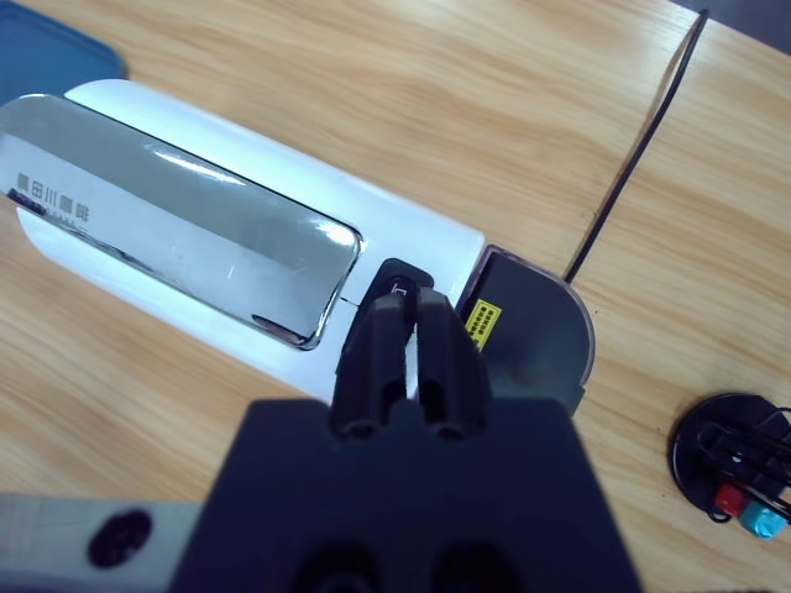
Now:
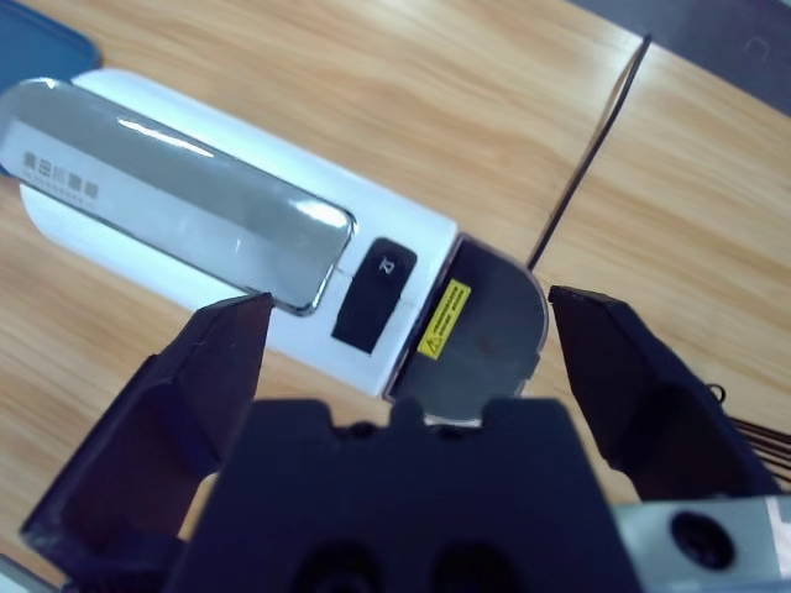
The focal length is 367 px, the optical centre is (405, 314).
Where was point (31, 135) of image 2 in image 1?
[27, 152]
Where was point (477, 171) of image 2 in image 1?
[511, 168]
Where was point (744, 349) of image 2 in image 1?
out of view
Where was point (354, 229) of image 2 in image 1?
[360, 248]
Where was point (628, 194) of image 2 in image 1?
[686, 189]
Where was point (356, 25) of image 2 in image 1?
[380, 18]
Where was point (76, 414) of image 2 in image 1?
[109, 425]
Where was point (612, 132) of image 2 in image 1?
[665, 120]
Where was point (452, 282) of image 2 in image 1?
[480, 301]
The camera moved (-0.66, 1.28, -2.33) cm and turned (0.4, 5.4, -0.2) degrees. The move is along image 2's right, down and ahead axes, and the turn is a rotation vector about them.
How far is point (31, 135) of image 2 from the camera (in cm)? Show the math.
In image 1: (27, 152)
Lens distortion: too large to triangulate
Depth by eye ≈ 15.1 cm
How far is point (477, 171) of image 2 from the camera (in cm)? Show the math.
In image 1: (511, 168)
Lens distortion: small
Without the rotation = (511, 168) rotated by (-0.4, -5.4, 0.2) degrees = (475, 174)
Shift in y = 174 - 171 = 3 px, too small to triangulate
Depth by eye ≈ 37.7 cm
